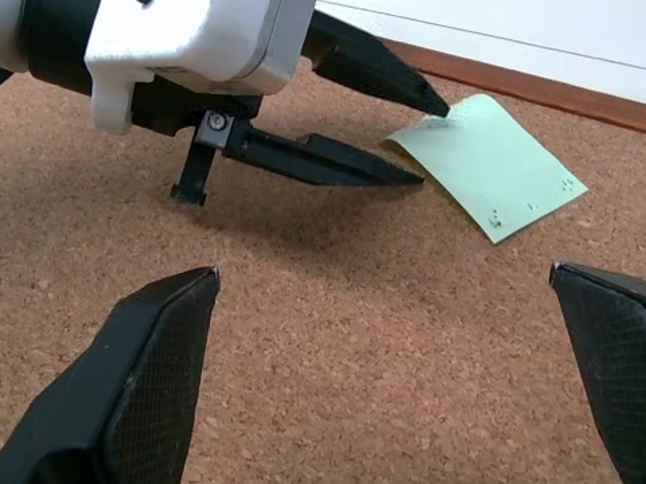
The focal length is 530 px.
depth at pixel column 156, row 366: 0.071m.
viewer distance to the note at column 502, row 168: 0.210m.
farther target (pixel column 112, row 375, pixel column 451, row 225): Pixel column 451, row 225.
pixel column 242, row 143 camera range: 0.176m.
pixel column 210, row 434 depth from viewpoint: 0.155m.
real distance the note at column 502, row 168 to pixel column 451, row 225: 0.037m.
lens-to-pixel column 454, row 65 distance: 0.256m.
